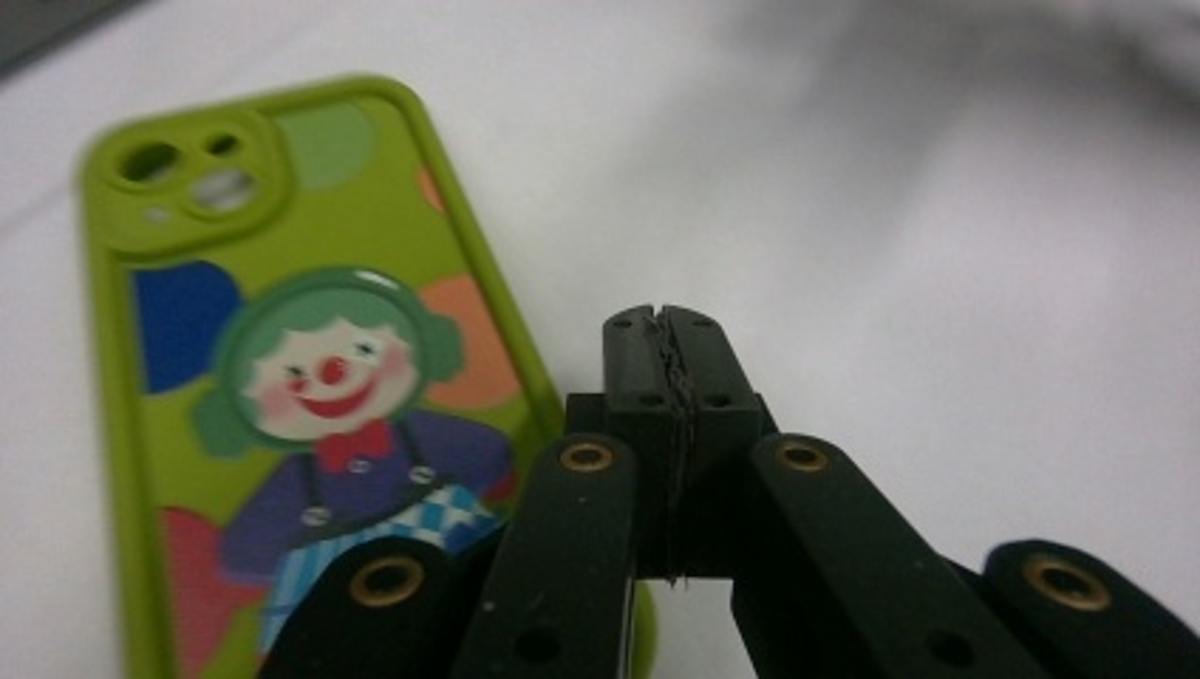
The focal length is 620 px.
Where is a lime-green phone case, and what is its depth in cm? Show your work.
Position in the image: (324, 374)
Opposite edges: (104, 396), (532, 352)
Apparent span = sqrt((532 - 104)**2 + (396 - 352)**2) = 430 px
Physical span ~ 7.6 cm
Distance from the camera = focal length * physical span / apparent span = 620 * 7.6 / 430 = 11.0 cm
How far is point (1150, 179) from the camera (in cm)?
18.3
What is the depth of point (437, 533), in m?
0.10
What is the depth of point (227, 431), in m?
0.11
